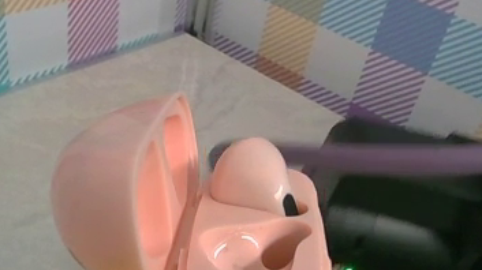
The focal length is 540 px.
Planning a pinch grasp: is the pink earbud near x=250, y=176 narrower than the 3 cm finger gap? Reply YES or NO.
YES
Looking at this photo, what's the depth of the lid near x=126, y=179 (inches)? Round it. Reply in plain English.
The lid near x=126, y=179 is at a depth of 3 in.
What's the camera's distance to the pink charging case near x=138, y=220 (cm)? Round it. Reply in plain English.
In camera coordinates, the pink charging case near x=138, y=220 has a depth of 7 cm.
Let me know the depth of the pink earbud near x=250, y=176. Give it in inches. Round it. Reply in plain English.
The distance between the lens and the pink earbud near x=250, y=176 is 3 in.
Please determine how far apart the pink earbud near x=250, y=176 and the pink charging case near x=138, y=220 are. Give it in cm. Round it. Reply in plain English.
Between the pink earbud near x=250, y=176 and the pink charging case near x=138, y=220, the distance is 2 cm.
